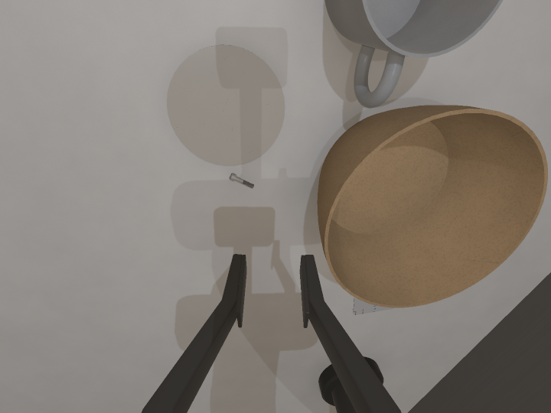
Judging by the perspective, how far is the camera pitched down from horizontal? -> about 60 degrees
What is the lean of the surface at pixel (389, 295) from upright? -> about 5 degrees
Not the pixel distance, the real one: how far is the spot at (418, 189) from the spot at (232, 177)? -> about 17.8 centimeters
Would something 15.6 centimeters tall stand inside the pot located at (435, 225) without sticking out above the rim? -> nope
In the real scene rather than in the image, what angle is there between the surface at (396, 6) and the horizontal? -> about 0 degrees
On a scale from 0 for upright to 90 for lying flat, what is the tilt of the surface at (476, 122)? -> about 12 degrees
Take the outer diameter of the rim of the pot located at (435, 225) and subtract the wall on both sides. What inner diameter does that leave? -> about 15.6 centimeters
